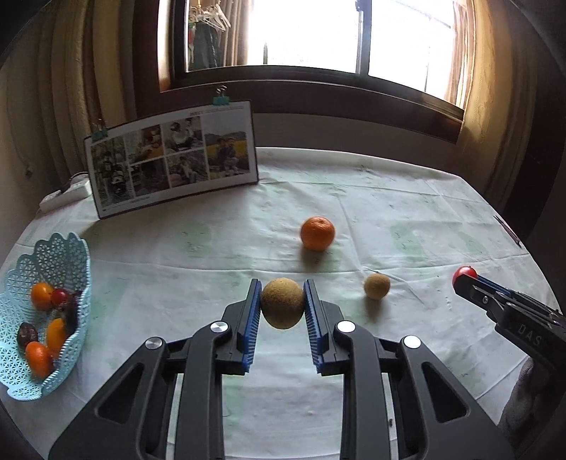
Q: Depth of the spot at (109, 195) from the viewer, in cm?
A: Approx. 27.4 centimeters
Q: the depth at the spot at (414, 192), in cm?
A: Approx. 37.0 centimeters
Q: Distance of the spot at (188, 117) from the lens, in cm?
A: Approx. 28.3 centimeters
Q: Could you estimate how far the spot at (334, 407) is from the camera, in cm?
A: Approx. 11.9 centimeters
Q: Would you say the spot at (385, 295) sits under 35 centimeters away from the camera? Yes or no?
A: Yes
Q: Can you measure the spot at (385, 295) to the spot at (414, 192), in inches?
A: Approx. 11.2 inches
